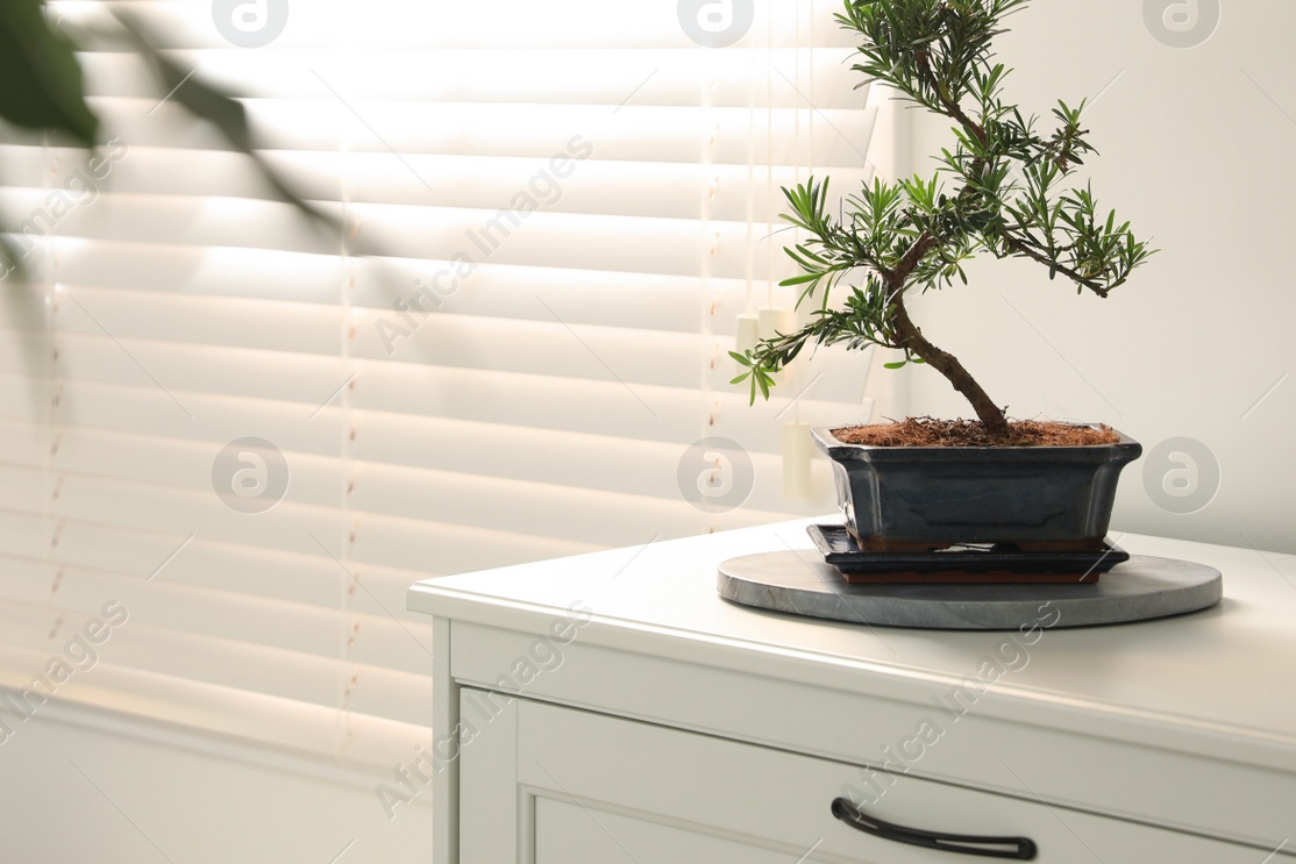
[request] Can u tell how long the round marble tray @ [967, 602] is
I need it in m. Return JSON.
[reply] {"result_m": 0.30}
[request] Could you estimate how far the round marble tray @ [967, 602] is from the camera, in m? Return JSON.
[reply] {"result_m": 1.19}
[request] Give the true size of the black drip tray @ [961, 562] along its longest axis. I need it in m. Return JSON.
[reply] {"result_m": 0.18}
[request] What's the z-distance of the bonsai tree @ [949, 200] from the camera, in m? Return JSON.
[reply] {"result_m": 1.24}
